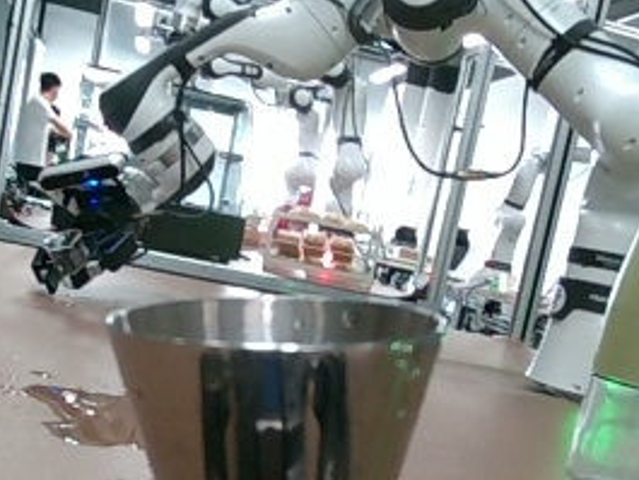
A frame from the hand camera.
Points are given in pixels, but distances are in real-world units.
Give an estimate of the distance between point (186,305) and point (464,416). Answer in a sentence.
Point (464,416) lies at a distance from point (186,305) of about 77.4 cm.
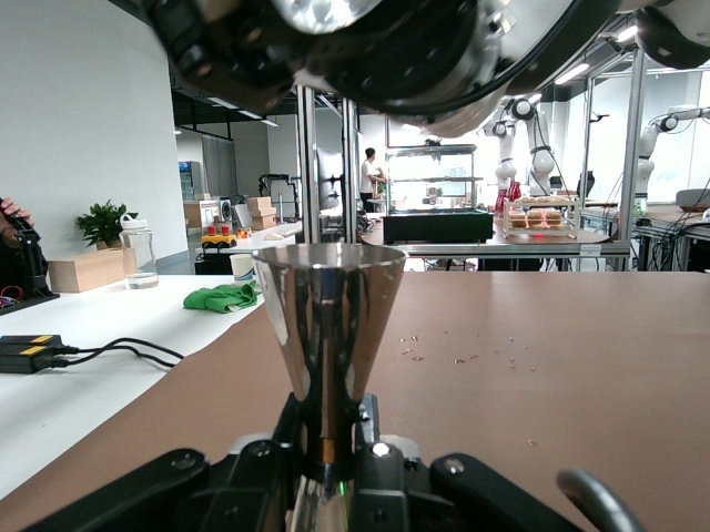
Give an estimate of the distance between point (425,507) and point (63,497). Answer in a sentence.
Point (63,497) lies at a distance from point (425,507) of about 40.8 cm.
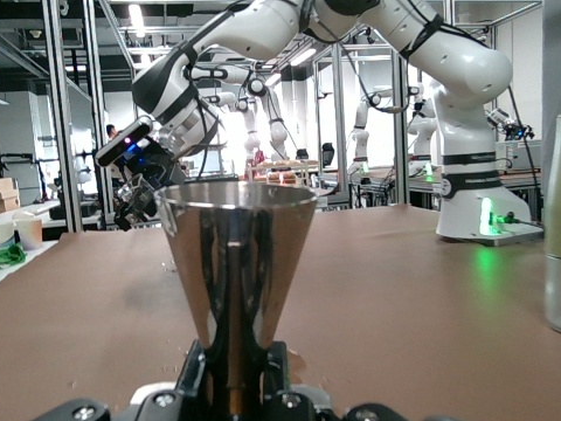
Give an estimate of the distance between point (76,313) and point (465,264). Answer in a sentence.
Point (465,264) lies at a distance from point (76,313) of about 64.8 cm.
